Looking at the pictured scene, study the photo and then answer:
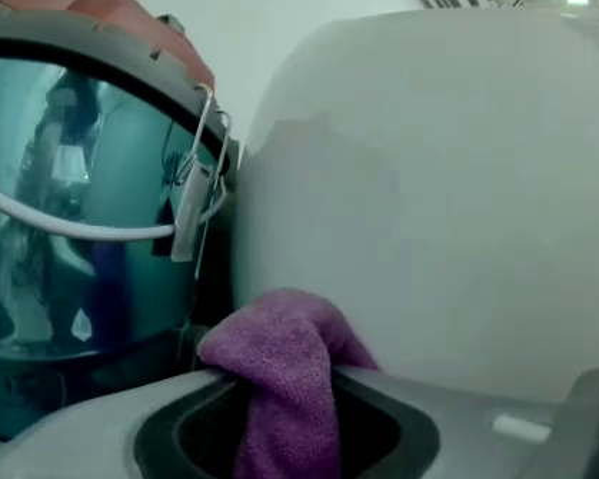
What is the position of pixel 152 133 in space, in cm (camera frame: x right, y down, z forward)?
(-8.6, -6.5, 10.6)

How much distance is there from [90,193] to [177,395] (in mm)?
105

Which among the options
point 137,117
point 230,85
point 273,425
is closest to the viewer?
point 273,425

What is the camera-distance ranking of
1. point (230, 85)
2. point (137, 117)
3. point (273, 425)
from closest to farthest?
1. point (273, 425)
2. point (137, 117)
3. point (230, 85)

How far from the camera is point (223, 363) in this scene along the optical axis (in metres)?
0.081

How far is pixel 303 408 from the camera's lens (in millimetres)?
69

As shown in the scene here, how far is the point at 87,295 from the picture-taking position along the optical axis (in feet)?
0.277

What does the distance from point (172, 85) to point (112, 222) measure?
8.4cm

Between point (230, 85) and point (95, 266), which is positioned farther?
point (230, 85)

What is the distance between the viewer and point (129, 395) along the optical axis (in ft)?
0.179

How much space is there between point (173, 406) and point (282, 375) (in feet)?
0.137

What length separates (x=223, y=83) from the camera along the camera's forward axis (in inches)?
18.80

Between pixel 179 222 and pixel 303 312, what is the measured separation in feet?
0.315

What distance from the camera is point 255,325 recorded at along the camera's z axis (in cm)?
8.8

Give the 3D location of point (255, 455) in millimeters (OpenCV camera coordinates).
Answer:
(-19, 96, 68)

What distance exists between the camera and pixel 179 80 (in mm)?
100

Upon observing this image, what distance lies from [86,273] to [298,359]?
0.117m

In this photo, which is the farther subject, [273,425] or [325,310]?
[325,310]

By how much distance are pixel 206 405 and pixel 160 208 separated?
116 mm

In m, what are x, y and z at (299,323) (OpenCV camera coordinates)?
(0.000, 0.036, 0.087)

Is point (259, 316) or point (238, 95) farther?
point (238, 95)

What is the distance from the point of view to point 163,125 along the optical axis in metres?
0.110

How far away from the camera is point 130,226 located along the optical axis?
106 mm
